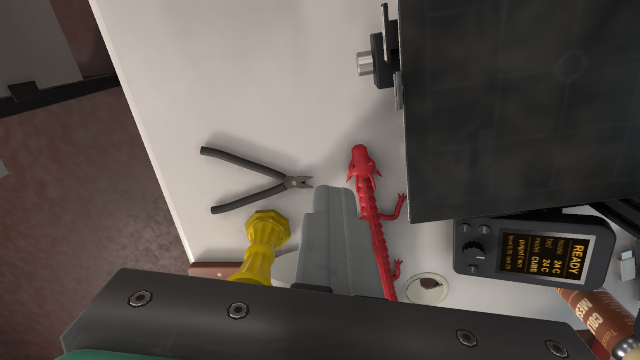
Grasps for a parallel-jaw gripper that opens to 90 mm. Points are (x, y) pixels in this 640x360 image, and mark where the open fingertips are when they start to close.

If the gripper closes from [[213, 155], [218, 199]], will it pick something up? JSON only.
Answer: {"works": false, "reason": "too_narrow"}

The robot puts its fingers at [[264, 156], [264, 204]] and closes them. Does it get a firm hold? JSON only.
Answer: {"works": true}

